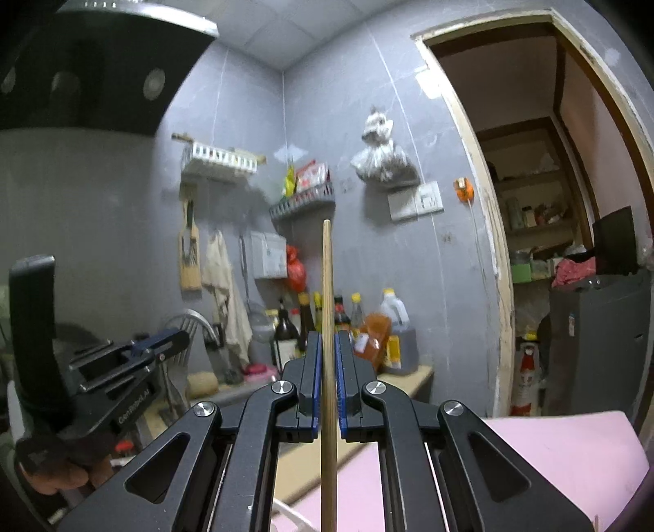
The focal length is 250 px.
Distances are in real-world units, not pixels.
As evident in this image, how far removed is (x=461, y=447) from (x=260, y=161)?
92.5 centimetres

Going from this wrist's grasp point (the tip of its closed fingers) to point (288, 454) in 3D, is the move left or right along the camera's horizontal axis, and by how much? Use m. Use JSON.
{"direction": "left", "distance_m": 0.060}

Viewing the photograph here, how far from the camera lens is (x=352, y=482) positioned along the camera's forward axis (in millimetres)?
254

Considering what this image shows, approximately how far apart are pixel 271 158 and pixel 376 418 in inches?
43.84

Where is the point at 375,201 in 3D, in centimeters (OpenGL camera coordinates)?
(16.8, 23.7, -79.8)

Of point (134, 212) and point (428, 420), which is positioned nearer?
point (428, 420)

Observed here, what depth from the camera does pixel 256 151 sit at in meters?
0.95

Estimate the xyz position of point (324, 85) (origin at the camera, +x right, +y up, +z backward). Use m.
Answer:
(0.000, 0.872, -0.930)

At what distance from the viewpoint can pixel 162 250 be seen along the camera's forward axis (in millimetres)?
632

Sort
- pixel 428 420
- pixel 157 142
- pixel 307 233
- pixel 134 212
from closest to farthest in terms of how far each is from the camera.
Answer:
1. pixel 428 420
2. pixel 134 212
3. pixel 157 142
4. pixel 307 233

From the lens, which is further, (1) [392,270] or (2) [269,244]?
(2) [269,244]

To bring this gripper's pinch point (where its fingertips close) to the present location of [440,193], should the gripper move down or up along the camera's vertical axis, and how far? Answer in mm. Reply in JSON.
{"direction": "up", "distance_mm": 270}

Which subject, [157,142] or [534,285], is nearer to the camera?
[157,142]

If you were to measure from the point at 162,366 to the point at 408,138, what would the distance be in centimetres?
85.4

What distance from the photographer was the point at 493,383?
554mm

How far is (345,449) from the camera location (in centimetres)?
34.1

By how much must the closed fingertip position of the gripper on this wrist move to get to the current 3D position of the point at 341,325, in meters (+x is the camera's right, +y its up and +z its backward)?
(0.057, -0.135, -0.689)

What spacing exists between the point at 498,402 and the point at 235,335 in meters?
0.82

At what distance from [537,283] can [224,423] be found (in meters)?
2.01

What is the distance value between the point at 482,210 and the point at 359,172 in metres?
0.39

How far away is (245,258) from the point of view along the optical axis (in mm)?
856

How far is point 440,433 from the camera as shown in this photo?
0.06m

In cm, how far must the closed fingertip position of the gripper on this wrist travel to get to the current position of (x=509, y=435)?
37.4

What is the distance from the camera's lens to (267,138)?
1.00m

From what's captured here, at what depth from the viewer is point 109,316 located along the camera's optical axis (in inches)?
19.03

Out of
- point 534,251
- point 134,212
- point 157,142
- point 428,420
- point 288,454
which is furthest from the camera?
point 534,251

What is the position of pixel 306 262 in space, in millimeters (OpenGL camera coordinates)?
(-72, 43, -997)
